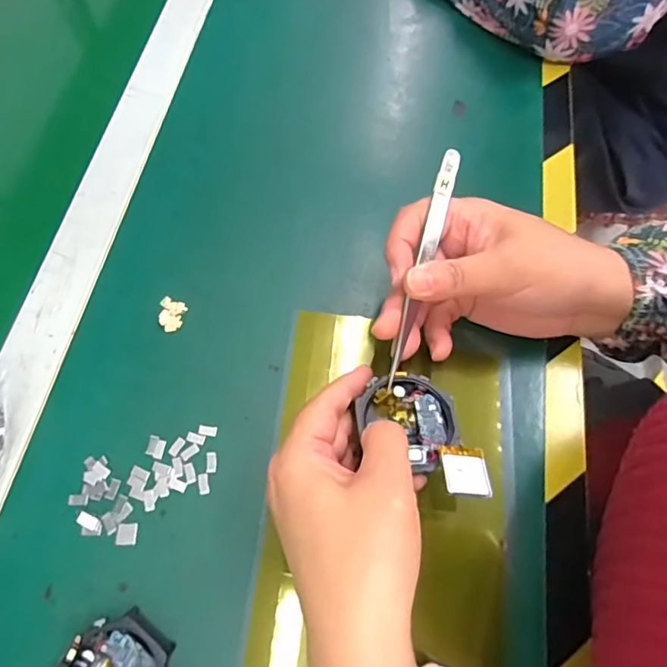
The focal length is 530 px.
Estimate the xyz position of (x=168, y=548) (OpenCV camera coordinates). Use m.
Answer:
(-0.087, 0.110, 0.282)

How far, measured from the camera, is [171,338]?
32.4 centimetres

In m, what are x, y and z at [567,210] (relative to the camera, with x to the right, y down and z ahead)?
(0.158, -0.087, 0.375)

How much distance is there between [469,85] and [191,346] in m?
0.298

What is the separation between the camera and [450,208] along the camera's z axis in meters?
0.288

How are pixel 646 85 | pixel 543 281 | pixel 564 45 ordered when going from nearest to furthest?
1. pixel 543 281
2. pixel 564 45
3. pixel 646 85

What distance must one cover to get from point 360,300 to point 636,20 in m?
0.289

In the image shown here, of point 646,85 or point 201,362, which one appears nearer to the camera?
point 201,362

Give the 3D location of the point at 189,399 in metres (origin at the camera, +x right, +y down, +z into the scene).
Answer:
(-0.086, 0.037, 0.311)

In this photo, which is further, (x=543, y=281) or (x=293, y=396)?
(x=293, y=396)

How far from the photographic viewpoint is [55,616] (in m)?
0.269

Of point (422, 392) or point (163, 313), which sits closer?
point (422, 392)

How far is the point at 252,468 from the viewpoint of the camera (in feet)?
0.982

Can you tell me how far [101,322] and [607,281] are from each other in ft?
0.945

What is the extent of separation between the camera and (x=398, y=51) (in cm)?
42.8

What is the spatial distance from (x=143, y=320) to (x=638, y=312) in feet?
0.922

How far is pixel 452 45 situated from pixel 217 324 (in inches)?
12.09

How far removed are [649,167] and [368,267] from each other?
0.460 meters

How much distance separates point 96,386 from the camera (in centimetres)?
31.2

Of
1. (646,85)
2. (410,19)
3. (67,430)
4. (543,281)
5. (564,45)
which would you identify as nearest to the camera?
(543,281)

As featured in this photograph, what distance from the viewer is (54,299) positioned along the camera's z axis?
33.0cm

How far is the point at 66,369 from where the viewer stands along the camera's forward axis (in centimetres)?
31.6

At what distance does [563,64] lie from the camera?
0.422m
